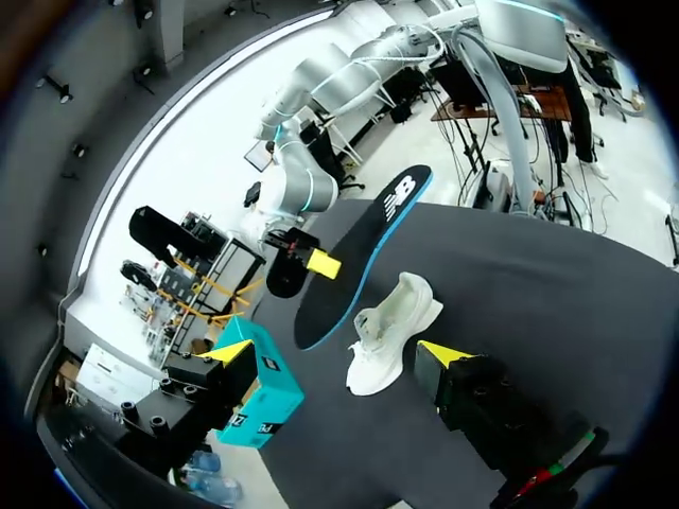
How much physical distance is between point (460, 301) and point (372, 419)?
0.322 m

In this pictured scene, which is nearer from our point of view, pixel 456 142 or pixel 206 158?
pixel 456 142

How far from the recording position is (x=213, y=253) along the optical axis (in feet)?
8.210

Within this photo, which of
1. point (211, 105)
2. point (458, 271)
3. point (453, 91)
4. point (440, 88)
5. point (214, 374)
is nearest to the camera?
point (214, 374)

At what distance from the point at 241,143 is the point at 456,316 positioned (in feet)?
10.695

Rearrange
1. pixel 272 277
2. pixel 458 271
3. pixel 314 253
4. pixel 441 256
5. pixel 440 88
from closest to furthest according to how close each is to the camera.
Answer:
pixel 314 253 < pixel 272 277 < pixel 458 271 < pixel 441 256 < pixel 440 88

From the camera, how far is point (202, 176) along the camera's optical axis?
2481 mm

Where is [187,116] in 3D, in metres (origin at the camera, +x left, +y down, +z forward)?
(2.062, -1.977, 2.073)

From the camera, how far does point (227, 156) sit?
8.516ft

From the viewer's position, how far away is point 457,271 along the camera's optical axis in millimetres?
471

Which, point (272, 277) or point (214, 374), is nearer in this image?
point (214, 374)

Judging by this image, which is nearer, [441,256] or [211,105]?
[441,256]

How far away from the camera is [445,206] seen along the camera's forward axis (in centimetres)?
60.2

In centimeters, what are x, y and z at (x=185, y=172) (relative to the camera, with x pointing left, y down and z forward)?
(204.5, -117.9, 233.0)

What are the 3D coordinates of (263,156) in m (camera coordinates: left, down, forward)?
(1.047, -1.469, 2.812)

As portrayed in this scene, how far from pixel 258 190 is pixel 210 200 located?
0.727 m

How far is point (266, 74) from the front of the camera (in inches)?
95.70

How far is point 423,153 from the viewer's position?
222.5cm

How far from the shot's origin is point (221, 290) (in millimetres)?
2180

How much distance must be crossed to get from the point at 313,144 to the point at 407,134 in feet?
5.189

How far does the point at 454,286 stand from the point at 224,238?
8.869 ft

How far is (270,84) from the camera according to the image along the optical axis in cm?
252.4

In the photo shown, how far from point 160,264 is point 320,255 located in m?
3.287
